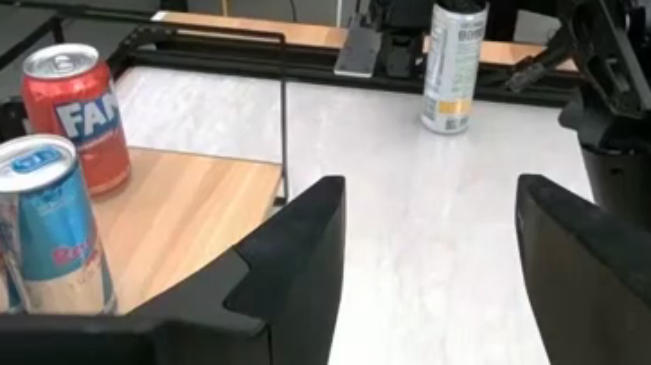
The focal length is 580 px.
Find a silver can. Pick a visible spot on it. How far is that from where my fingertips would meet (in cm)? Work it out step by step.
Where the fingertips would meet: pixel (427, 199), depth ~ 11.0 cm
Silver can: pixel (454, 63), depth ~ 61.5 cm
Forward = object depth - fingertip depth = 61.5 - 11.0 = 50.5 cm
Right of the fingertips ~ 7.4 cm
Down from the fingertips ~ -5.4 cm
Straight-line distance = sqrt(forward**2 + right**2 + down**2) = sqrt(50.5**2 + 7.4**2 + (-5.4)**2) = 51.3 cm
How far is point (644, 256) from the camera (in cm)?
7.2
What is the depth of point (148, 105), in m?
0.679
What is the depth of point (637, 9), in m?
0.225
